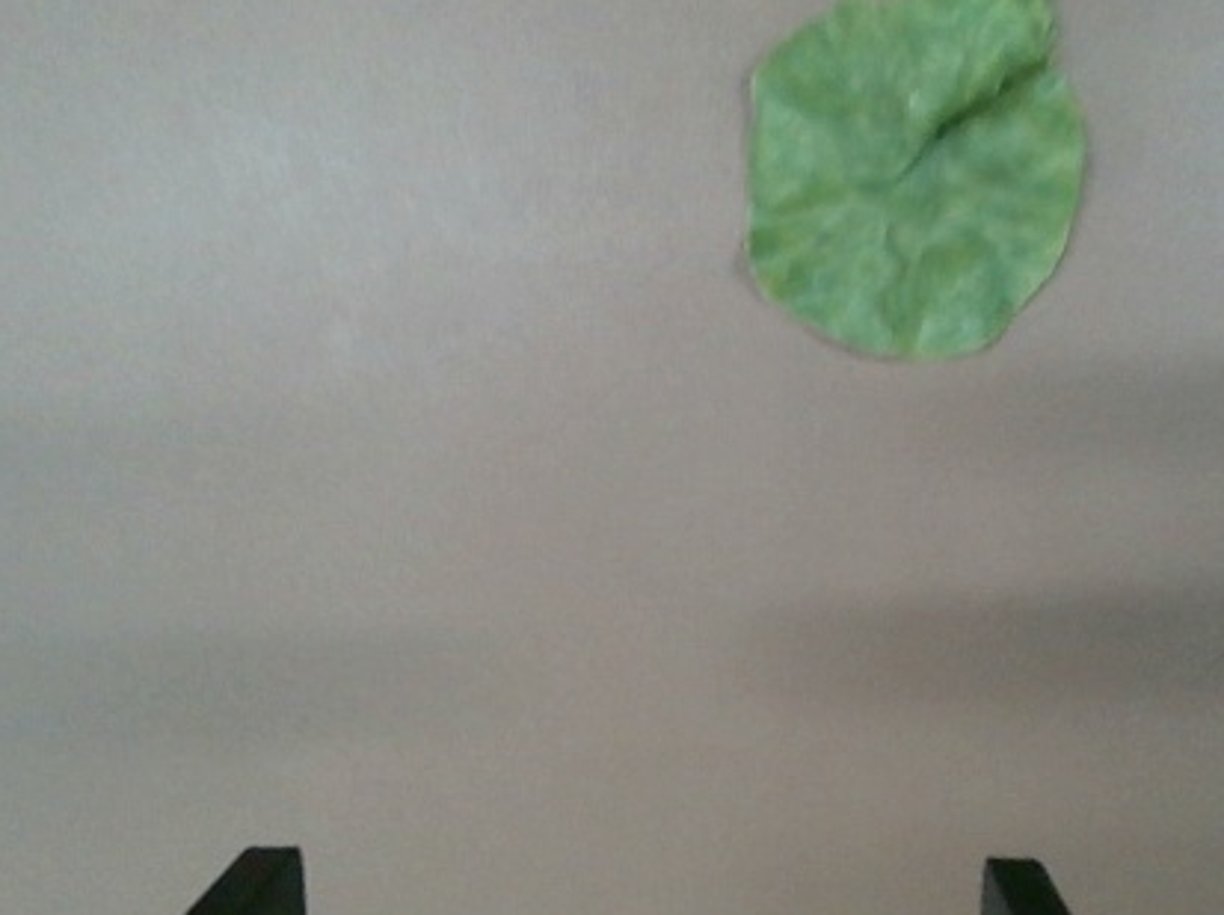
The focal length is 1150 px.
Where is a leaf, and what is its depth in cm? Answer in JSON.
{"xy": [917, 155], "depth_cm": 35.2}
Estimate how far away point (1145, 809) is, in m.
0.394
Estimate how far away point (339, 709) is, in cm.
40.4
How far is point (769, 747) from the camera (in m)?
0.397
